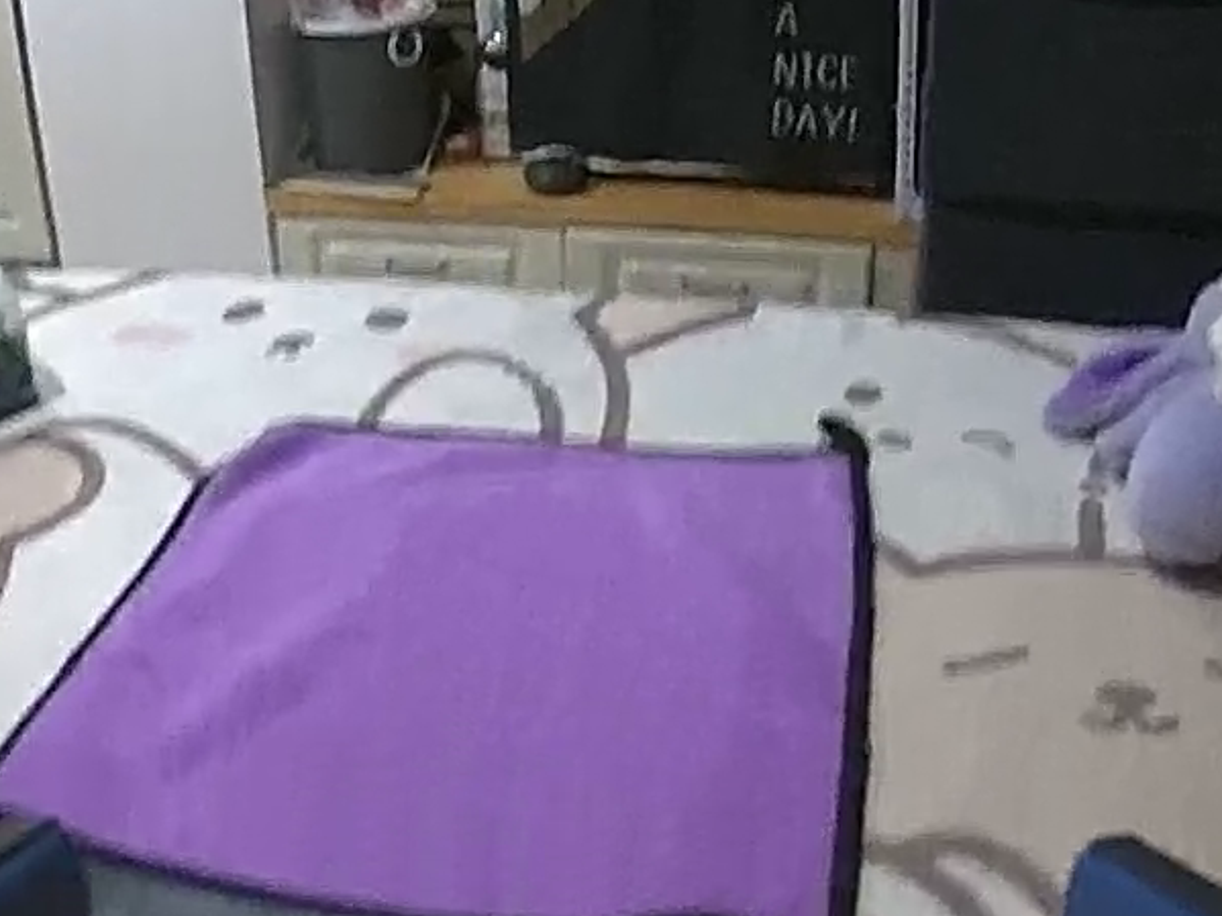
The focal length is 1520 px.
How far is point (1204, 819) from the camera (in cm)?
47.6
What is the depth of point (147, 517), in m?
0.661
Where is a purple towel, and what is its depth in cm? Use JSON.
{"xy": [404, 686], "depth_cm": 54.7}
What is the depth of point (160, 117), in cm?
245.9
